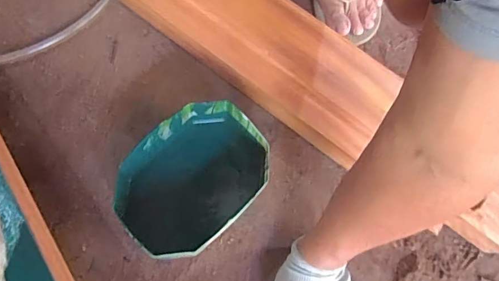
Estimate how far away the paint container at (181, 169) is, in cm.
51.9
